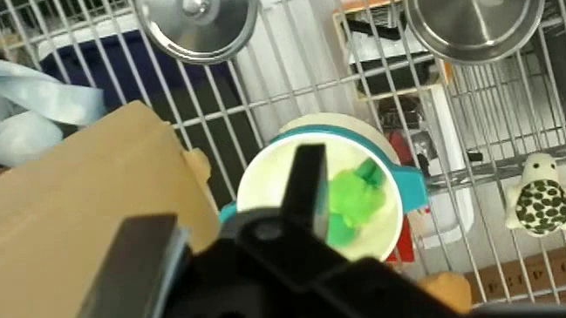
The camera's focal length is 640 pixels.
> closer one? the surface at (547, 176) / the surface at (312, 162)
surface at (312, 162)
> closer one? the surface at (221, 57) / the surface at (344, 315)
surface at (344, 315)
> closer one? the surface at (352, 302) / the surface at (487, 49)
surface at (352, 302)
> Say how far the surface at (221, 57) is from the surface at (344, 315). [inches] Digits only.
18.0
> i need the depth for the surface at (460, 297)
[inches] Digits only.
21.1
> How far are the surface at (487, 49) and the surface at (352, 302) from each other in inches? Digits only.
16.0
